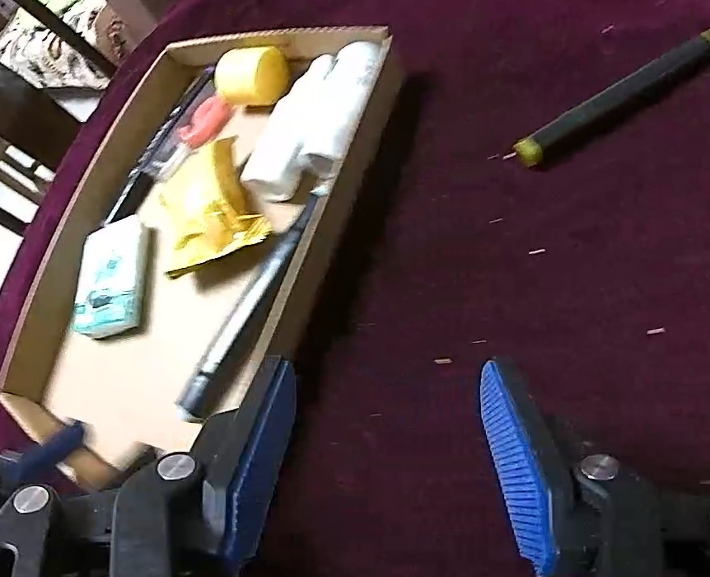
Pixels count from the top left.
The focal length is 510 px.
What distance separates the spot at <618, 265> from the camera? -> 210 mm
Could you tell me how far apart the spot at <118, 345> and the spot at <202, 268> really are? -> 81 mm
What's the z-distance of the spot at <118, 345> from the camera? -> 307 mm
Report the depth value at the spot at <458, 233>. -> 247 mm
